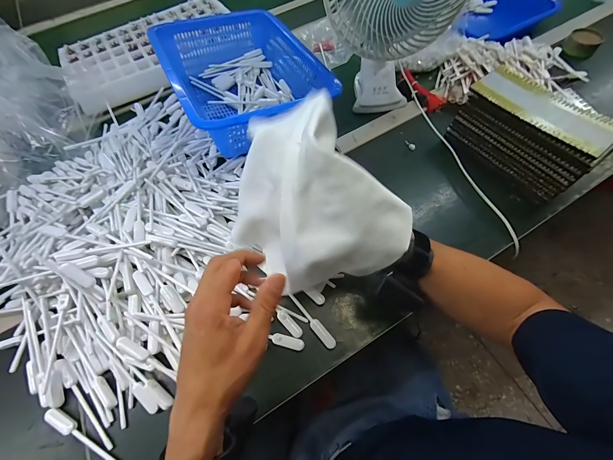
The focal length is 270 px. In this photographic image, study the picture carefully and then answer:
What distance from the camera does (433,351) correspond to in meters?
0.988

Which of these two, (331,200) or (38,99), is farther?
(38,99)

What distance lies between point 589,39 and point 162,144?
2.926 feet

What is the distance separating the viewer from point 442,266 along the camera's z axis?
0.318m

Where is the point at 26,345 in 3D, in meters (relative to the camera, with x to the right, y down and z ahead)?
(-0.381, 0.158, 0.368)

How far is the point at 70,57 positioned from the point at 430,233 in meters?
0.907

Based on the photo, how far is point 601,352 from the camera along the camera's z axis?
246mm

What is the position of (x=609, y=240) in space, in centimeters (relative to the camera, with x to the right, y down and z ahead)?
(127.2, 4.5, 113.2)

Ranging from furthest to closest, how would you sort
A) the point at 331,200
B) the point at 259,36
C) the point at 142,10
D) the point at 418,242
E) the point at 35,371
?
1. the point at 142,10
2. the point at 259,36
3. the point at 35,371
4. the point at 418,242
5. the point at 331,200

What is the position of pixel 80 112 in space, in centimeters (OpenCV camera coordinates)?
(-47.7, -24.8, 57.0)

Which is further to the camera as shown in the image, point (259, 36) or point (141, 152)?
point (259, 36)

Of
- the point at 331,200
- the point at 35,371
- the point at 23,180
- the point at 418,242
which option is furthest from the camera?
the point at 23,180

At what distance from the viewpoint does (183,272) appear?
398 millimetres

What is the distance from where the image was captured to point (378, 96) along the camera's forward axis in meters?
0.549

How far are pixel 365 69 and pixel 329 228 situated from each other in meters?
0.421

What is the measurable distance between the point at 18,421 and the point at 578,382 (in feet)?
2.030

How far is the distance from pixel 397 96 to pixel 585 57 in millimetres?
427

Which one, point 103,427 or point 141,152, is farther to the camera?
point 141,152

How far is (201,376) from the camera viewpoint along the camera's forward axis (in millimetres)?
217

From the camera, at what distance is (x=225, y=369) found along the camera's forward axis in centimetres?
22.2

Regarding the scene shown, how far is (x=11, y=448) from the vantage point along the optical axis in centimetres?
33.5

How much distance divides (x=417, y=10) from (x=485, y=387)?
3.733 ft

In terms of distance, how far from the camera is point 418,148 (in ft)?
1.669
